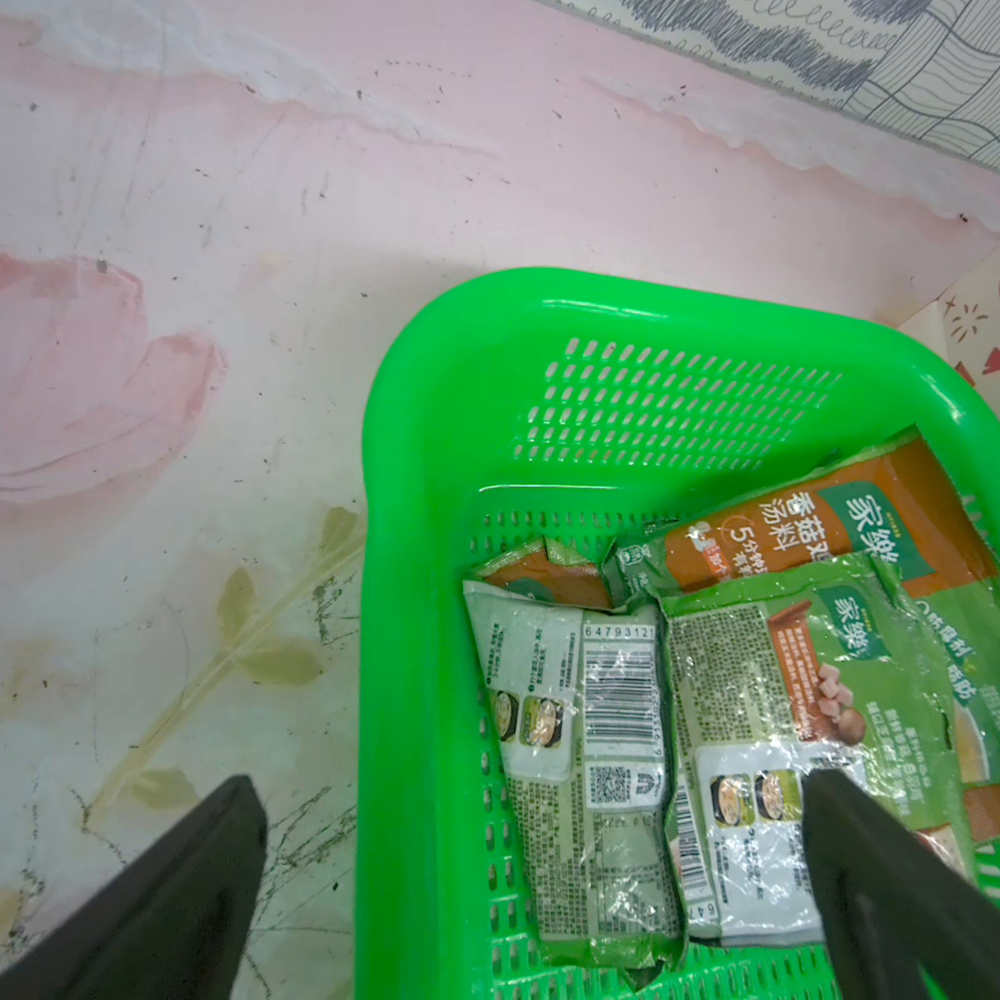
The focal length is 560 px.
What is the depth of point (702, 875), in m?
0.206
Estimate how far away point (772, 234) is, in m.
0.398
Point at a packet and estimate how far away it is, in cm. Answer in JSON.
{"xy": [569, 661], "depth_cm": 21.5}
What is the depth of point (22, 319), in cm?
22.3
